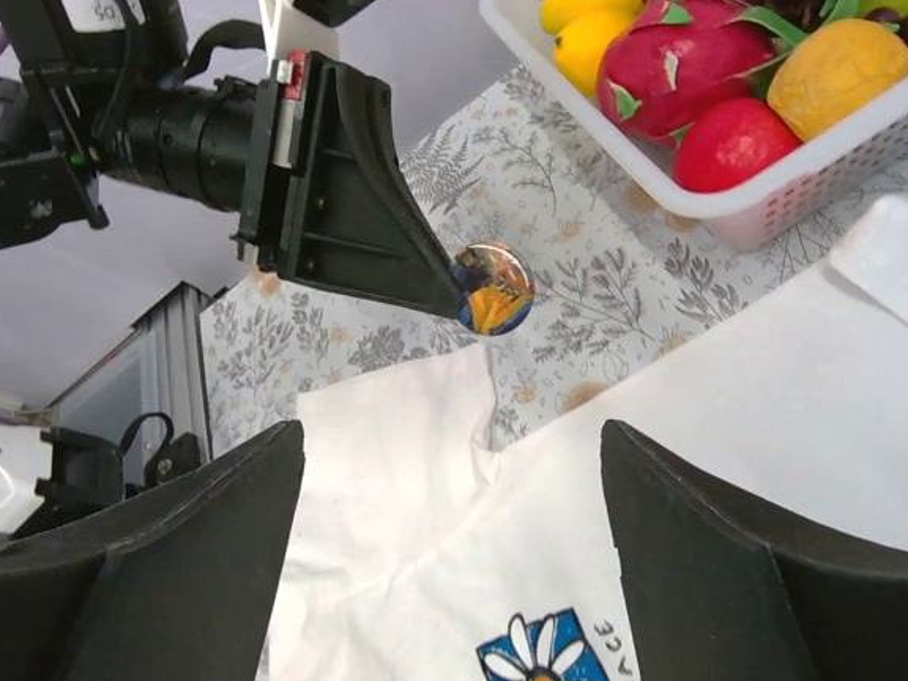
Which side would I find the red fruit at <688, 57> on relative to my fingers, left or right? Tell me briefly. The answer is right.
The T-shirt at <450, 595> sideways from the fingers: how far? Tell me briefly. Roughly 3 millimeters to the left for the T-shirt at <450, 595>.
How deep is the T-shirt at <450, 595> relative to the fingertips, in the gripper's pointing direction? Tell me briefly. About 61 millimeters, forward only.
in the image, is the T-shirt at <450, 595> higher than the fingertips No.
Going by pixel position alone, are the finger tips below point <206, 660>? No.
